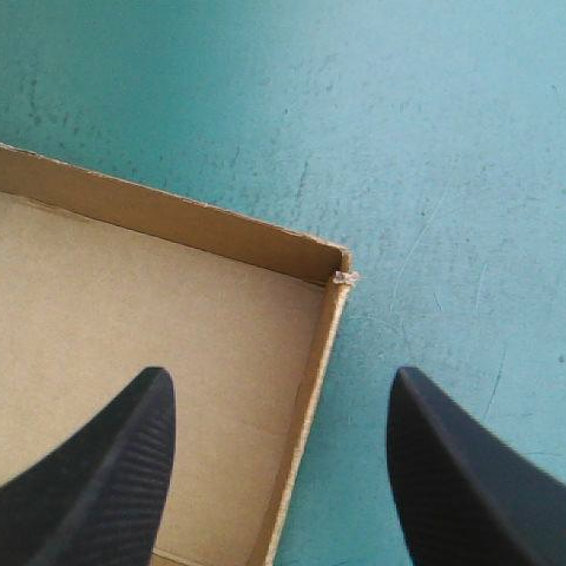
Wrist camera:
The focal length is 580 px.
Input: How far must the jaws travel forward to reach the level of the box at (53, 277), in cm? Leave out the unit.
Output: 24.5
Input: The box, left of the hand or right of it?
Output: left
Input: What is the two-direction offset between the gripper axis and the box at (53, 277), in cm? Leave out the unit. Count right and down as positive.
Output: -14.3, 7.4
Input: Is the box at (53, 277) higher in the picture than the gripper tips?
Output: yes
